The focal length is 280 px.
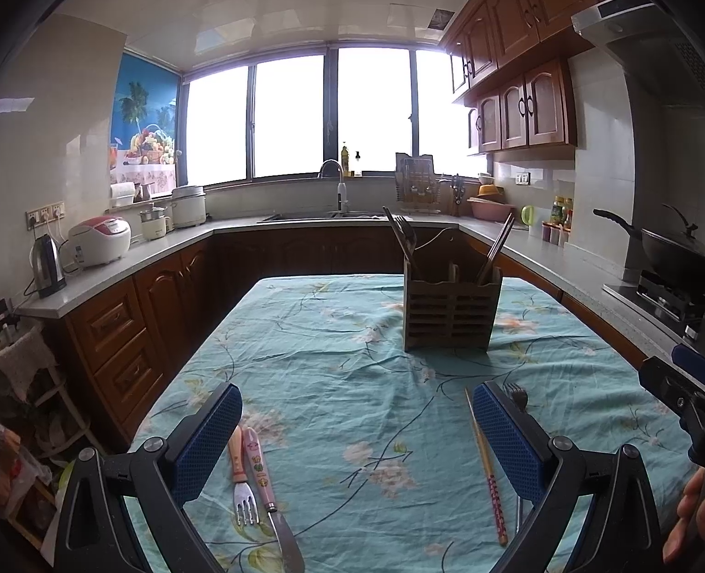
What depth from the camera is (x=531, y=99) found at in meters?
1.073

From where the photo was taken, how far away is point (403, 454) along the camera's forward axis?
255mm

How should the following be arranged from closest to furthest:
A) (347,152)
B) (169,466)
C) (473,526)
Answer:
(169,466), (473,526), (347,152)

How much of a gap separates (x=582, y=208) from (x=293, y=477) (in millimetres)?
1403

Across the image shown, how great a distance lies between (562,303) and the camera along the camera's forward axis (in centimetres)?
71.3

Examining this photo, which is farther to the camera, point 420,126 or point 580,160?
point 420,126

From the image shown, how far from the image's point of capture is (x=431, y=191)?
6.721 feet

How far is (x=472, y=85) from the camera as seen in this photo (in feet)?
4.894

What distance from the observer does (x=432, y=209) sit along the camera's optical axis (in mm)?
2096

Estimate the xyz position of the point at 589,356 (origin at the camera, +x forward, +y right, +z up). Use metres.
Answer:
(0.351, 0.398, -0.110)

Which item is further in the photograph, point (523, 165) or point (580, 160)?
point (523, 165)

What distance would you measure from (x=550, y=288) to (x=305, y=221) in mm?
1294

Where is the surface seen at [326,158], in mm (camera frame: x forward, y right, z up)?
(2028, -197, 971)

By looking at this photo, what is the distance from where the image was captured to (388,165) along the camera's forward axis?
2.108 meters

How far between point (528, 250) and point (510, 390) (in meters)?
1.000

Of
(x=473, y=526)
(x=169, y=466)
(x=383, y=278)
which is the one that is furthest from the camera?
(x=383, y=278)

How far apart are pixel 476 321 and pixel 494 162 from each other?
7.690 ft

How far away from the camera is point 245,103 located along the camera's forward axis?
1.920 m

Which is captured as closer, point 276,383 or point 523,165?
point 276,383

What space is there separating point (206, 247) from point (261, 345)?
1.361 metres

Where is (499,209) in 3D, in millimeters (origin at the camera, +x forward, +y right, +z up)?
(1885, 1084, 587)

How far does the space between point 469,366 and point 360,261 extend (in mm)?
1308

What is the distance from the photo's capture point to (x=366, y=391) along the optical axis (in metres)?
0.367
